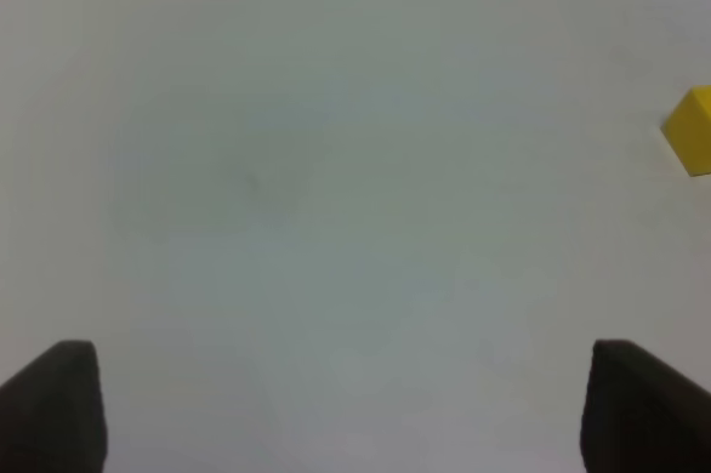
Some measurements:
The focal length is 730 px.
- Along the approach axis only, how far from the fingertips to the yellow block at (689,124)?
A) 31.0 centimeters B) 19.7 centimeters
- A
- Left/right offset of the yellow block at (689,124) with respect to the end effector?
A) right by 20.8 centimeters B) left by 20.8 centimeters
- A
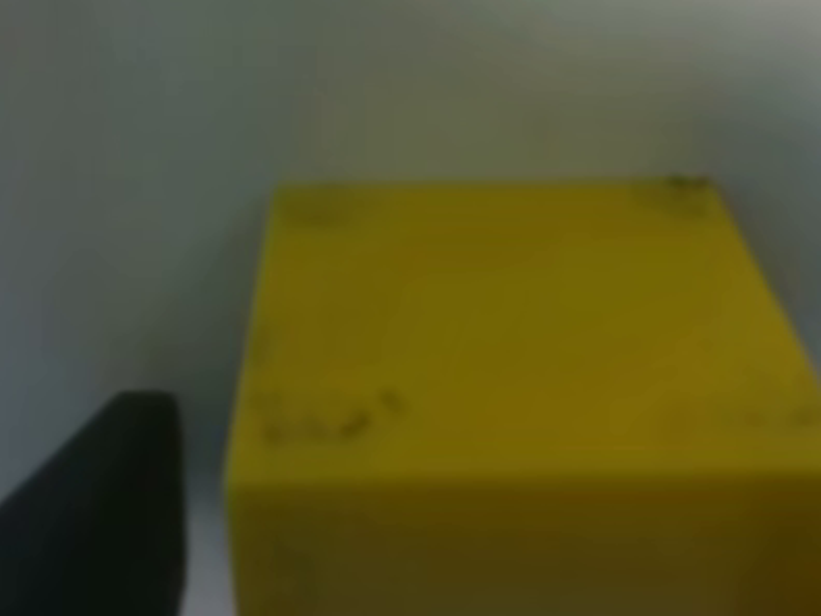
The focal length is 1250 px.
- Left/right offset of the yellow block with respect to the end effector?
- right by 0.3 centimeters
